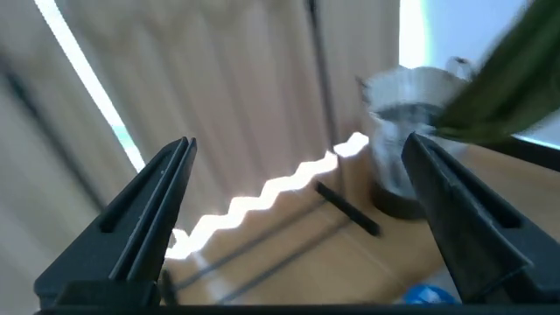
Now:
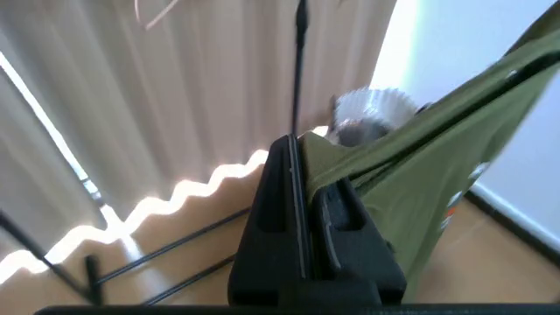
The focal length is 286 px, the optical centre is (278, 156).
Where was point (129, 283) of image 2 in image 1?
[202, 289]
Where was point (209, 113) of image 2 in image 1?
[255, 124]
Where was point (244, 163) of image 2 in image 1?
[291, 175]
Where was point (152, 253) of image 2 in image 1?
[219, 261]
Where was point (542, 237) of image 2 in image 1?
out of view
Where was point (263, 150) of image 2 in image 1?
[309, 161]
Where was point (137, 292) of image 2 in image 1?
[209, 296]
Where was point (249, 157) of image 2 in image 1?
[296, 169]
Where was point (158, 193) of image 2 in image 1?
[217, 209]
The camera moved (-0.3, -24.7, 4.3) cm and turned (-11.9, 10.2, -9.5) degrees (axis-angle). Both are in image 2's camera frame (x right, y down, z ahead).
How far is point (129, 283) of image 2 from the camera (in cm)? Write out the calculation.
Match in image 1: (202, 289)
Lens distortion: small
With the camera's turn undone = (202, 289) rotated by (11.9, -10.2, 9.5) degrees = (135, 211)
Disparity in y = 211 − 283 = -72 px
Pixels from centre = 211 − 156 = 55 px
Depth = (focal length × move down − pixels from centre × move ahead) / disparity = (286 × (-24.7) − 55 × 4.3) / (-72) = (-7064.2 − 236.5) / (-72) = -7300.7 / (-72) = 101.4 cm
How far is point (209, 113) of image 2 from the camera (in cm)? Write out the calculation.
Match in image 1: (255, 124)
Lens distortion: small
With the camera's turn undone = (255, 124) rotated by (11.9, -10.2, 9.5) degrees = (211, 52)
Disparity in y = 52 − 113 = -61 px
Pixels from centre = 52 − 156 = -104 px
Depth = (focal length × move down − pixels from centre × move ahead) / disparity = (286 × (-24.7) − (-104) × 4.3) / (-61) = (-7064.2 − (-447.2)) / (-61) = -6617 / (-61) = 108.5 cm
